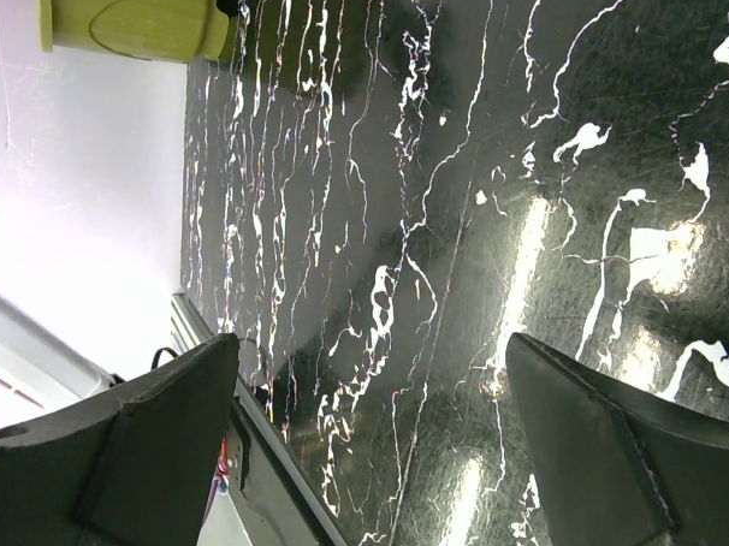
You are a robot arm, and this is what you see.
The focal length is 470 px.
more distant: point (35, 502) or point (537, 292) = point (537, 292)
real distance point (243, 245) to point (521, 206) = 35.6 centimetres
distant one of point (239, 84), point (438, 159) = point (239, 84)
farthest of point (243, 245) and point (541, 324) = point (243, 245)
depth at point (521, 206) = 19.8 centimetres
